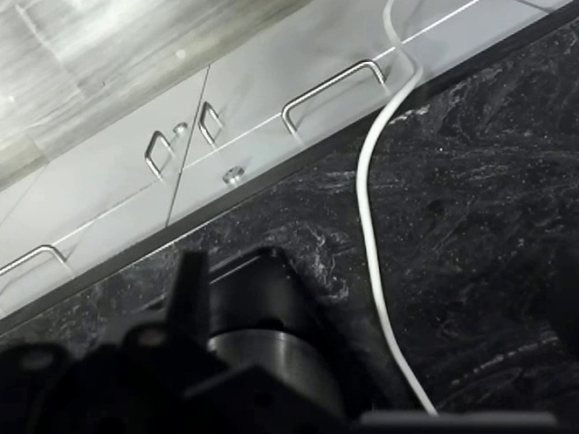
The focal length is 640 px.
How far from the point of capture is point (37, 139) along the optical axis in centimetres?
148.4

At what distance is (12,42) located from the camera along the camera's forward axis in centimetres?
138.2

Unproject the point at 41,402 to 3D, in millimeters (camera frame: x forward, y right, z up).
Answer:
(95, -37, -28)

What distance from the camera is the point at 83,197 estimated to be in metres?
0.930

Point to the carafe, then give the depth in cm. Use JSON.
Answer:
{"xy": [277, 354], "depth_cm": 56.5}

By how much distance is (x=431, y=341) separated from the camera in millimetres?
636

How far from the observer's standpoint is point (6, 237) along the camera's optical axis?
97.6 cm

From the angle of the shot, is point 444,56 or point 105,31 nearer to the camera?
point 444,56

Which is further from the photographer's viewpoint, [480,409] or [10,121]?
[10,121]

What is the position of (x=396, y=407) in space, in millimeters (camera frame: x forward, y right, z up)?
(668, 108, -195)

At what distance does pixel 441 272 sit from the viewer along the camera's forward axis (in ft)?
1.975

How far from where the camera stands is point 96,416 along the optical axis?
0.366 ft

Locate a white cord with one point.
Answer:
(367, 210)

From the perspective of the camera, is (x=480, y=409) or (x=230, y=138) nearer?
(x=480, y=409)

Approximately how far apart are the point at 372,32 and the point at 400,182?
0.319m

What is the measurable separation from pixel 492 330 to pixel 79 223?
51.0 centimetres

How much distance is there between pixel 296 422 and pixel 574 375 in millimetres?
660

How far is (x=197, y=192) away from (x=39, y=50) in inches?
36.38

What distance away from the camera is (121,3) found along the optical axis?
1.364 meters
